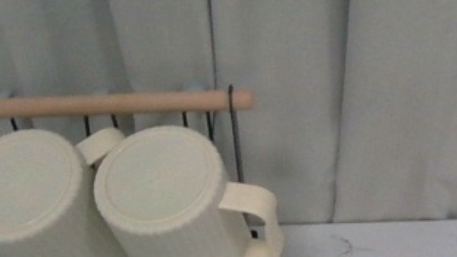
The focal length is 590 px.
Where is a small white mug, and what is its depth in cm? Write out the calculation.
Location: (168, 198)
Edges: (120, 245), (227, 176)
Size in pixels = √((227 − 120)² + (245 − 176)²) = 127 px
True size ≈ 7.3 cm
Distance = focal length × true size / size in pixels = 590 × 7.3 / 127 = 33.9 cm
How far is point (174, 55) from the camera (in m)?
0.42
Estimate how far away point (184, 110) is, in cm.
39.2
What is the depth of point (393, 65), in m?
0.43
